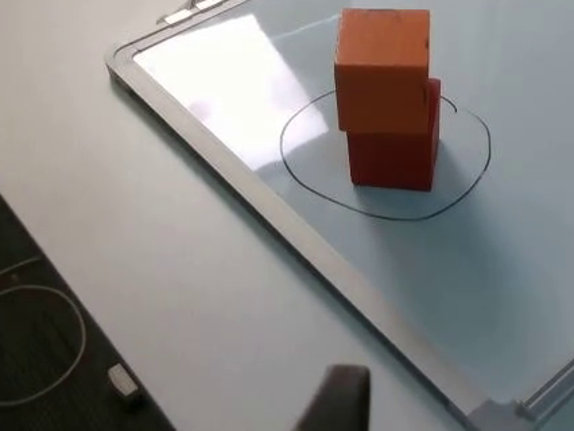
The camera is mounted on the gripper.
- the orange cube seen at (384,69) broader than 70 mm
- no
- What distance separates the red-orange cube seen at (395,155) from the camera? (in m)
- 0.482 m
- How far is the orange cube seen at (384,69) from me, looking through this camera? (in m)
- 0.431 m
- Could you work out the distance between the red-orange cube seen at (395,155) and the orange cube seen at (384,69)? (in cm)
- 6.7 cm
